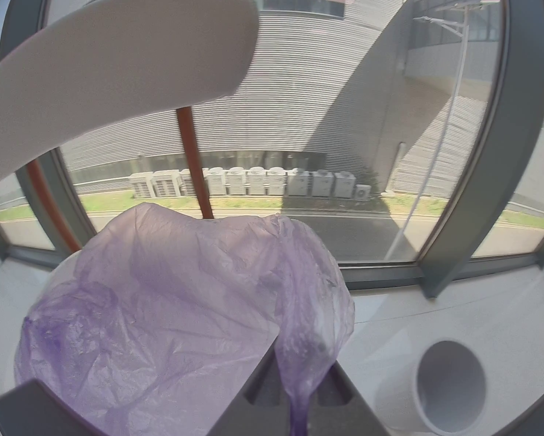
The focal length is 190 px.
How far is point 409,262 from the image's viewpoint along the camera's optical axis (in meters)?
0.69

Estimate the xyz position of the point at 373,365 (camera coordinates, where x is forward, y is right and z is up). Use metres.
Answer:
(0.433, 0.303, -0.450)

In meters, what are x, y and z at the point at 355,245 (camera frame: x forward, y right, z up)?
(0.668, 0.311, -0.100)

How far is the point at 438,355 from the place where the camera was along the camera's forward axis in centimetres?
26.7

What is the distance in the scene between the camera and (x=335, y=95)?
39.4cm

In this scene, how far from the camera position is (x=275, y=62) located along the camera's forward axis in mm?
361

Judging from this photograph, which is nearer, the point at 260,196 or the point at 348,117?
the point at 348,117

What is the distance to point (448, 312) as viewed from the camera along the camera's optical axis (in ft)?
1.76

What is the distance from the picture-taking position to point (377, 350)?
470 mm

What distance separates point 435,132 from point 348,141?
0.879 feet

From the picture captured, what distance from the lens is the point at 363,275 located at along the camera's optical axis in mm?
663

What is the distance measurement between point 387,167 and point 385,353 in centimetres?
58.4

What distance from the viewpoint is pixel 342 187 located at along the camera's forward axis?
21.20 inches

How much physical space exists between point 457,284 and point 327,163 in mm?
888

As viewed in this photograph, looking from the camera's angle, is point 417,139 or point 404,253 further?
point 404,253

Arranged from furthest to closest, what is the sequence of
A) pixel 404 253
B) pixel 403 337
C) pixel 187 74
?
pixel 404 253
pixel 403 337
pixel 187 74

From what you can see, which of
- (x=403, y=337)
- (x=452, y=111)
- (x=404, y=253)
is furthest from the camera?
(x=404, y=253)

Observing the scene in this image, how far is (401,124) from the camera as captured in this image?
16.21 inches

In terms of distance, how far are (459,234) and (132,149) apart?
1066 mm

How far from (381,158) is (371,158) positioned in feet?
0.09

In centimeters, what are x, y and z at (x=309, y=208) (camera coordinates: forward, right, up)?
(58.9, 11.5, 3.0)

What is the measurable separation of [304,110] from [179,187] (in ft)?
1.35
